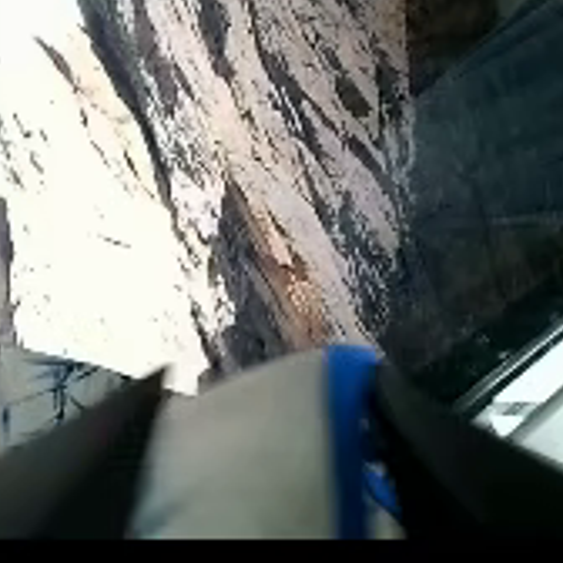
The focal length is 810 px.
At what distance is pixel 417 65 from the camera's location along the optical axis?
723 millimetres

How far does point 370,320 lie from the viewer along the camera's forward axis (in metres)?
0.666

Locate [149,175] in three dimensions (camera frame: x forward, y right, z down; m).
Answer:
(0.554, -0.092, -0.073)

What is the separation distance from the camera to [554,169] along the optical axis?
2.714ft

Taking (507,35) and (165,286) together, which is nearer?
(165,286)

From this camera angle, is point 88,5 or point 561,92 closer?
point 88,5

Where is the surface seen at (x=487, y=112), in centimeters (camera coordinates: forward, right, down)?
(77.4, 19.6, -16.1)

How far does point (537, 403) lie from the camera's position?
77.4cm

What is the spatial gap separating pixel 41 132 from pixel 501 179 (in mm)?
451

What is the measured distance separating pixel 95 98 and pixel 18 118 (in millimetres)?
57

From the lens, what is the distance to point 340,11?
674 millimetres

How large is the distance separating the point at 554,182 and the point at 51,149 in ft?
1.729

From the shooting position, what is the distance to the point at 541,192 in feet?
2.664

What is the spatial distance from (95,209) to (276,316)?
163 millimetres

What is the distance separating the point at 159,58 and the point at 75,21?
0.211ft

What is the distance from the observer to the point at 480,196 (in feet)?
2.488

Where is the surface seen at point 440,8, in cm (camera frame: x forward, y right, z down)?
(74.8, 14.7, -25.3)

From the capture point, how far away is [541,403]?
776 mm

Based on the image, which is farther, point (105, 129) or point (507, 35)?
point (507, 35)

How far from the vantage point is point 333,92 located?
66.2 cm

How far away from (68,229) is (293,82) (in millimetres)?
229
